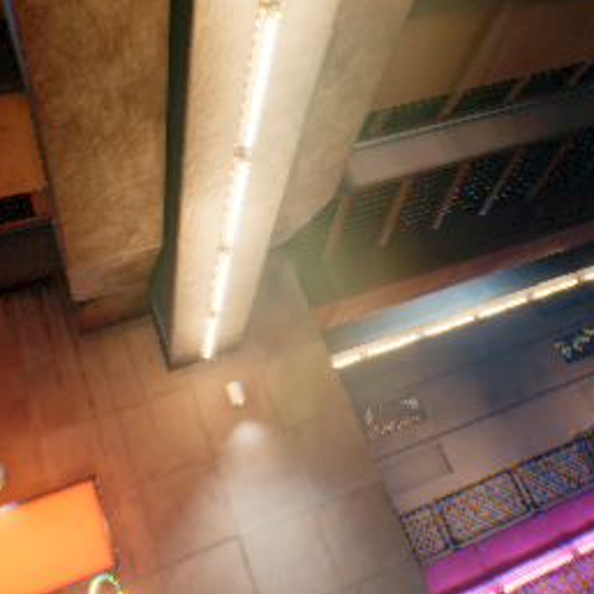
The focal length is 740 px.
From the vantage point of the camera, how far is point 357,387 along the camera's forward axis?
42.6m

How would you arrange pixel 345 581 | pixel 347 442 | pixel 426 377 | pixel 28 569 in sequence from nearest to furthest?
pixel 28 569
pixel 345 581
pixel 347 442
pixel 426 377

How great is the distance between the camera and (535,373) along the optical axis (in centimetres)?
4478

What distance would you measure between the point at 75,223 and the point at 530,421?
3813cm

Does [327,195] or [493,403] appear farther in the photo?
[493,403]

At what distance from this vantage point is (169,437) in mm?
14897

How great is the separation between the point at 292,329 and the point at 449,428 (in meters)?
28.4

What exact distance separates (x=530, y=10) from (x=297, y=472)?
950cm

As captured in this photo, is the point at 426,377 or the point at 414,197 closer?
the point at 414,197

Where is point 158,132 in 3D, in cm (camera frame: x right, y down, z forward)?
(-168, -202, 875)

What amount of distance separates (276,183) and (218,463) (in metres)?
7.04

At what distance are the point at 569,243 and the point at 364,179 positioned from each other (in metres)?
9.93

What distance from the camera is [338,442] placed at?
50.6 ft

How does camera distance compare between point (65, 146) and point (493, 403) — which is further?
point (493, 403)

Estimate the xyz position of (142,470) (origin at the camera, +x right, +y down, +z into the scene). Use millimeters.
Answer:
(-2941, 3181, 14581)

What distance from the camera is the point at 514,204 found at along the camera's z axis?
22869 millimetres

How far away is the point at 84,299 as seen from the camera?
14.3 meters

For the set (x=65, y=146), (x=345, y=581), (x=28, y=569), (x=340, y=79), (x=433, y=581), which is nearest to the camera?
(x=65, y=146)

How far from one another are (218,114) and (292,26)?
1359mm

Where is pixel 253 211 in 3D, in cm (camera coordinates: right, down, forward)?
(-61, -124, 1023)

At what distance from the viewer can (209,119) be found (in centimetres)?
780

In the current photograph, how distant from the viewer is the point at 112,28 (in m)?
6.89

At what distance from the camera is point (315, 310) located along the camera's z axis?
20.6 m
